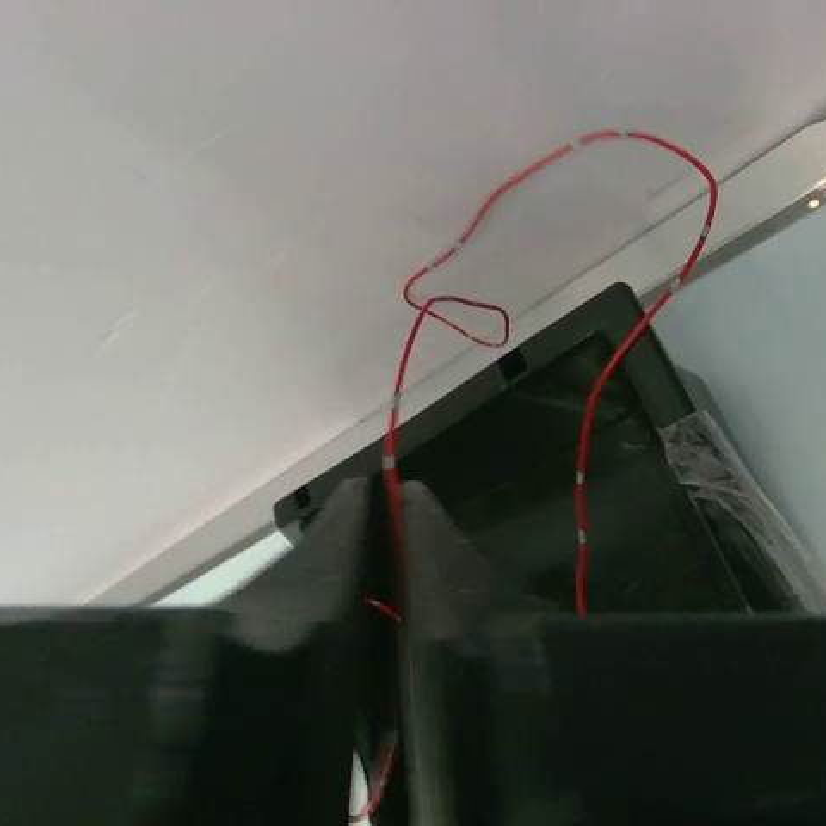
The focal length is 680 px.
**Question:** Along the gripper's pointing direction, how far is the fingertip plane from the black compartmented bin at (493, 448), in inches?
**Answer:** approx. 1.7in

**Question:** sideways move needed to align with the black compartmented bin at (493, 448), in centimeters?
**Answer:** right 3.4cm

